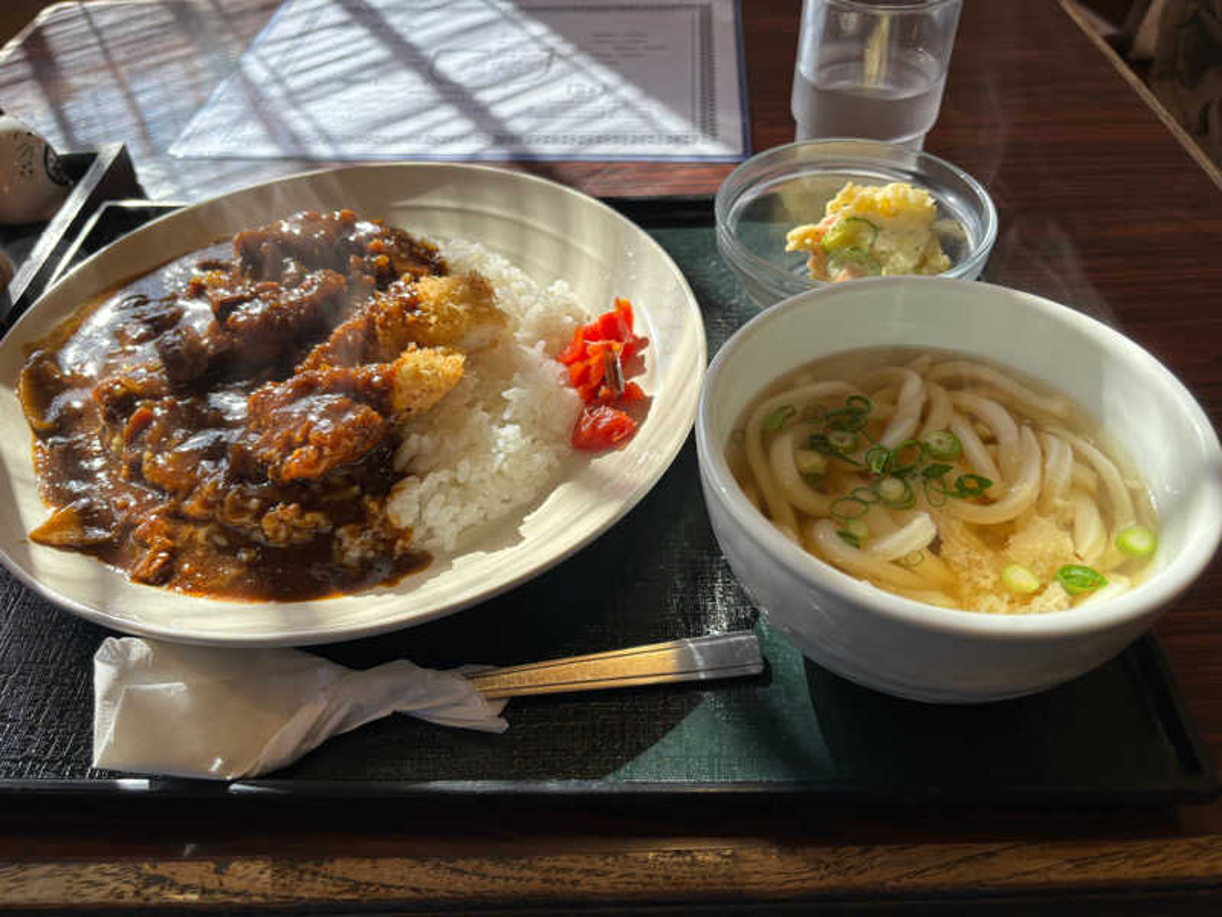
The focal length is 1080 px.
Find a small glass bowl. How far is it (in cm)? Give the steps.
Position in the image: (810, 191)
Edge pixels: (718, 219), (987, 197)
Size in the image = √((987 − 718)² + (219 − 197)²) = 270 px
True size ≈ 11.7 cm
Depth = focal length × true size / size in the image = 1080 × 11.7 / 270 = 46.8 cm
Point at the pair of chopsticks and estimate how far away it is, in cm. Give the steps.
Position in the image: (630, 668)
Edge pixels: (474, 683), (758, 653)
Size in the image = √((758 − 474)² + (683 − 653)²) = 286 px
True size ≈ 8.6 cm
Depth = focal length × true size / size in the image = 1080 × 8.6 / 286 = 32.5 cm
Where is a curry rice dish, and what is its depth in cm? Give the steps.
Position in the image: (289, 408)
Edge pixels: (37, 468), (582, 317)
Size in the image = √((582 − 37)² + (468 − 317)²) = 566 px
True size ≈ 22.1 cm
Depth = focal length × true size / size in the image = 1080 × 22.1 / 566 = 42.2 cm
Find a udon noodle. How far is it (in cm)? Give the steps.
Position in the image: (946, 482)
Edge pixels: (741, 424), (1154, 543)
Size in the image = √((1154 − 741)² + (543 − 424)²) = 430 px
True size ≈ 12.0 cm
Depth = focal length × true size / size in the image = 1080 × 12.0 / 430 = 30.1 cm
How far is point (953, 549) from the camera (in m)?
0.290
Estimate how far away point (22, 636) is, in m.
0.353
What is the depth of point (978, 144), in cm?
56.3
